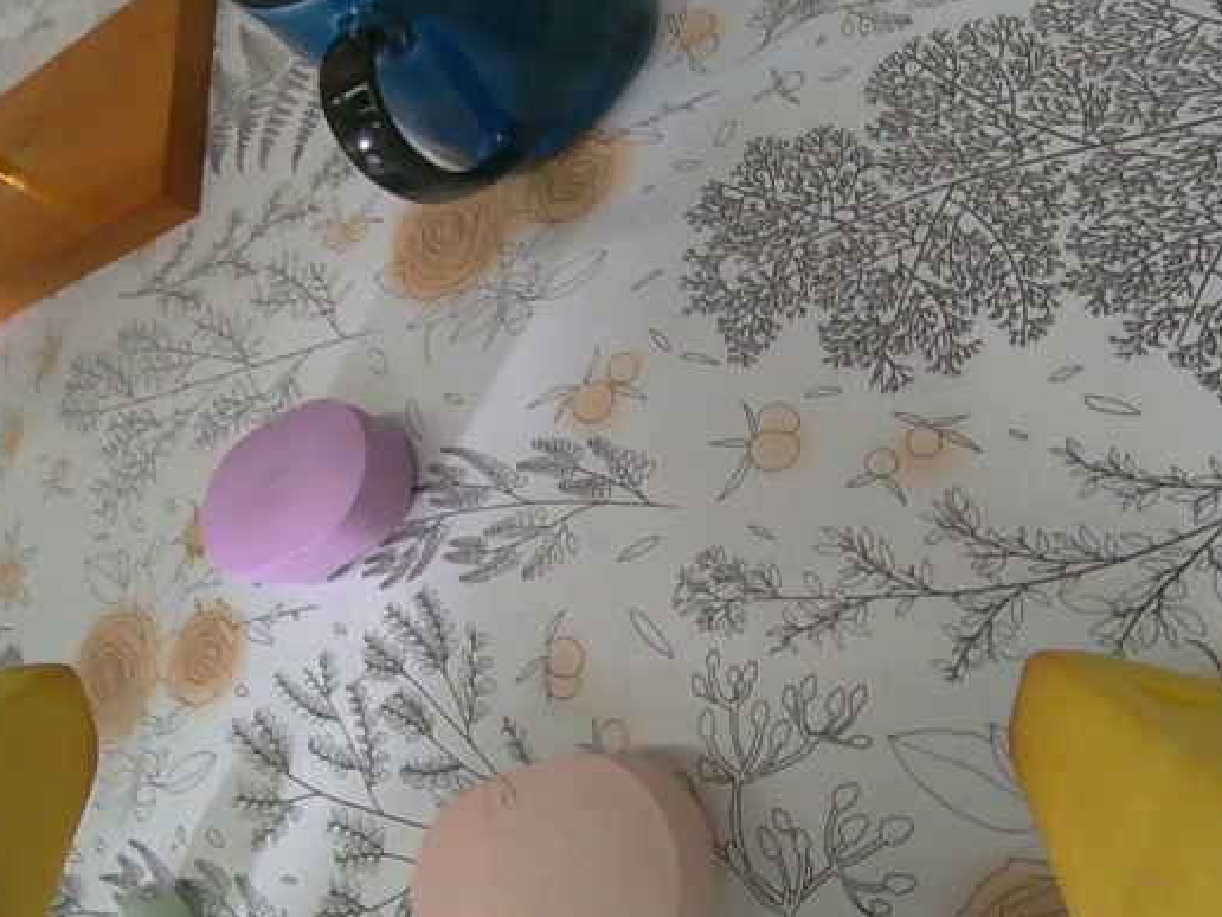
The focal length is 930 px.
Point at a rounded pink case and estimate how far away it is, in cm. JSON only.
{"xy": [571, 839], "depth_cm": 16.7}
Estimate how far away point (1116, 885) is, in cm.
7.9
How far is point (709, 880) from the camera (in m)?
0.167
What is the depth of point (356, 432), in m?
0.232
